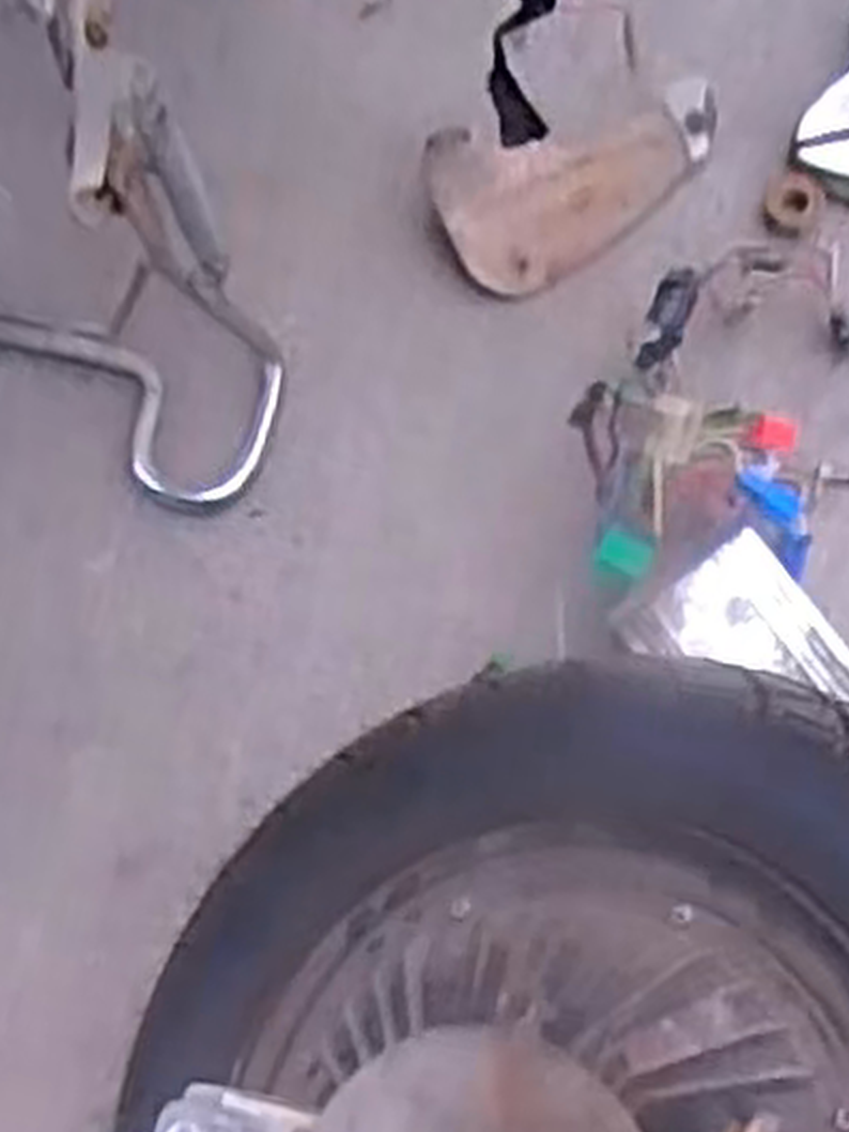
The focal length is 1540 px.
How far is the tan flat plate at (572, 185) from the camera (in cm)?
70.1
